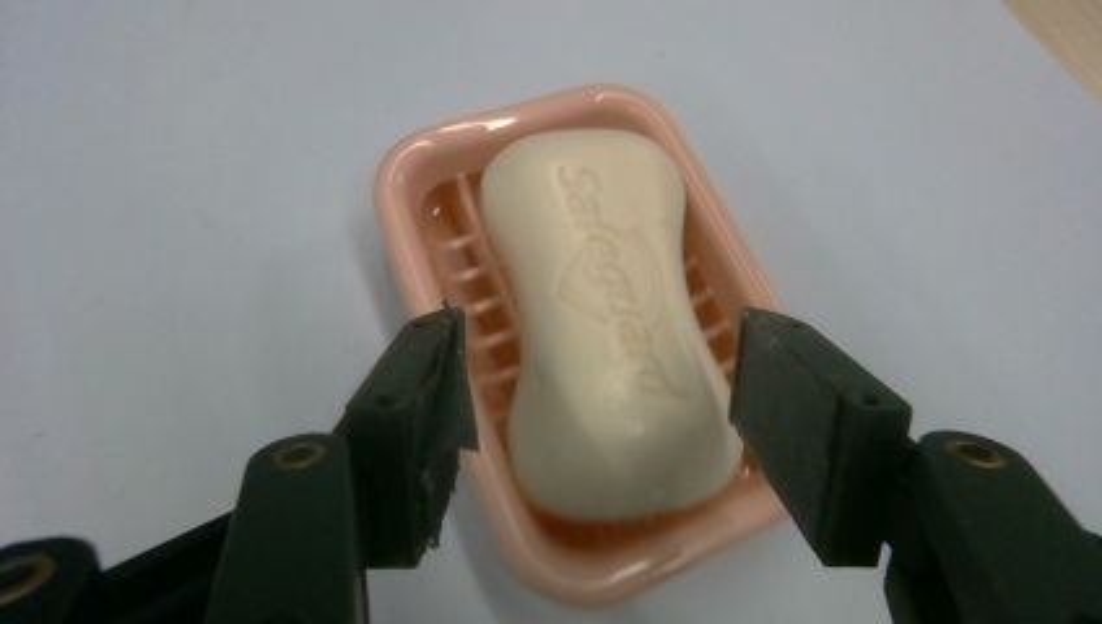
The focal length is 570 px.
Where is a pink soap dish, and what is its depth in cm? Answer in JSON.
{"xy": [591, 565], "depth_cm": 12.1}
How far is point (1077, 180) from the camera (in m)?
0.215
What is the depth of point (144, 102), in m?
0.178
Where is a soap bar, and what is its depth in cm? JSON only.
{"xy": [625, 448], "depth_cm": 11.5}
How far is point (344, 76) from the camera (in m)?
0.191
